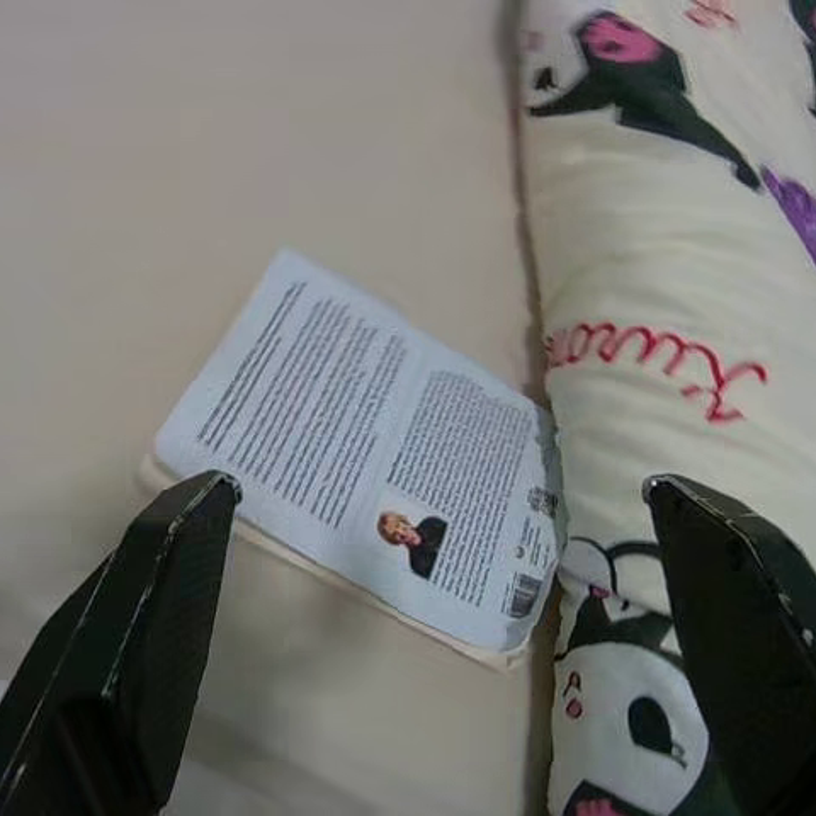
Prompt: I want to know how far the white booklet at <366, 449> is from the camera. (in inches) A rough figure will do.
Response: 12 inches.

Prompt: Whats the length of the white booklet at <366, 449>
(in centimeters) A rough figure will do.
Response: 17 centimeters.

